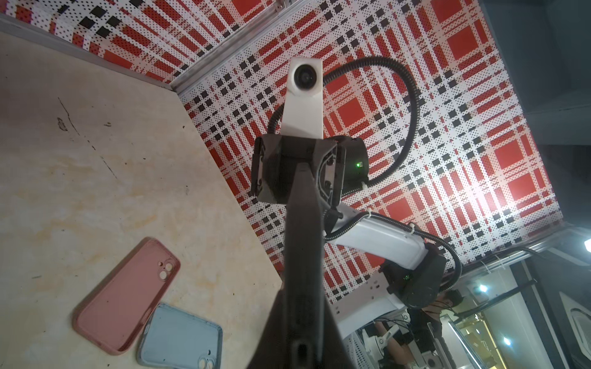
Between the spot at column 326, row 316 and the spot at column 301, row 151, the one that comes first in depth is the spot at column 326, row 316.
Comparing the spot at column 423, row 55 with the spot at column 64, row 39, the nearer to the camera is the spot at column 64, row 39.
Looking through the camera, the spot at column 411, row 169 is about 27.6 inches away.
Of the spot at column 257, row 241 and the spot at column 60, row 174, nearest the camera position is the spot at column 60, row 174.
